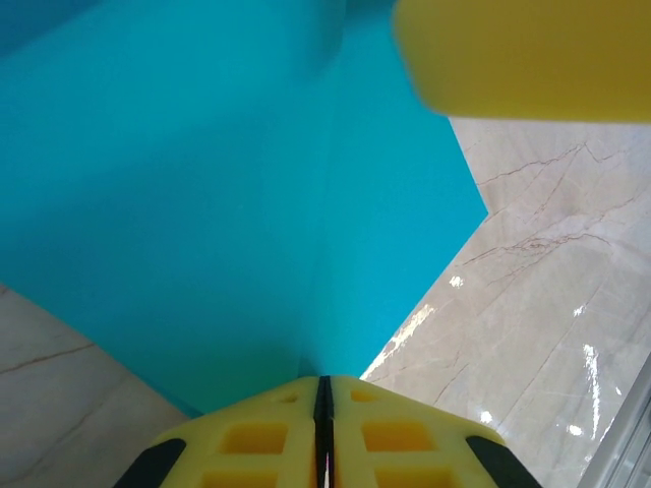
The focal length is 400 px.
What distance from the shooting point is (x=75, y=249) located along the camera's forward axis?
0.061 metres

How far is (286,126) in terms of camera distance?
79mm

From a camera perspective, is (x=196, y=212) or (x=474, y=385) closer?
(x=196, y=212)

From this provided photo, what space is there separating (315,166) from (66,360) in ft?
0.187

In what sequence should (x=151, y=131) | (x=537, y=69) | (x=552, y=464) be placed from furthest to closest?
(x=552, y=464), (x=151, y=131), (x=537, y=69)

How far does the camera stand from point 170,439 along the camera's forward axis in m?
0.062

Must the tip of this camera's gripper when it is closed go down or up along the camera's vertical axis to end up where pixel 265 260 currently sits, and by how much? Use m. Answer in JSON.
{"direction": "up", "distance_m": 0.032}

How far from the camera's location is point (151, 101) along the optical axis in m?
0.065

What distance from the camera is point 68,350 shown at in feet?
0.205

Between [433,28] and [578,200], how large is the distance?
0.473 feet

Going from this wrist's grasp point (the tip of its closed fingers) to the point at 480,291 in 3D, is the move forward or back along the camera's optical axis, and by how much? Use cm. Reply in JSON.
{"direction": "forward", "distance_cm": 3.4}

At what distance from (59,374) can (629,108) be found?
0.081 meters

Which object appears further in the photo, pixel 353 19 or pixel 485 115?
pixel 353 19

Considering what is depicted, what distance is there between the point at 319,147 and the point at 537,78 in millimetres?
49

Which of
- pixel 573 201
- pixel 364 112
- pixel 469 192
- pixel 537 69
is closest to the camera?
pixel 537 69

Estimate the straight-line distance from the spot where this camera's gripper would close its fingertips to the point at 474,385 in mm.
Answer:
65

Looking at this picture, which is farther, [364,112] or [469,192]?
[469,192]

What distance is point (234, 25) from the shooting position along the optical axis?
71 mm

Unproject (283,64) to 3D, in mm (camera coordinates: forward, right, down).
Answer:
(77, -7, -35)

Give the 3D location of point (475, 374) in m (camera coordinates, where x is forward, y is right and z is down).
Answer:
(0.132, 0.052, 0.043)

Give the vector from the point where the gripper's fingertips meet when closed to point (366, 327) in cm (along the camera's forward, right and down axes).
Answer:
(0.7, 1.1, -1.5)

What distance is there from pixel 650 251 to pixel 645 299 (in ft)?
0.092

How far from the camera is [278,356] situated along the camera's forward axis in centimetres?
8.6

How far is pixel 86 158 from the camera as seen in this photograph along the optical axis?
0.061 m

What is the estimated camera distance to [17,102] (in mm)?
55

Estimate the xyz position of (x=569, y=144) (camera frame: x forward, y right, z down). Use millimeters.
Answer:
(148, 93, -38)
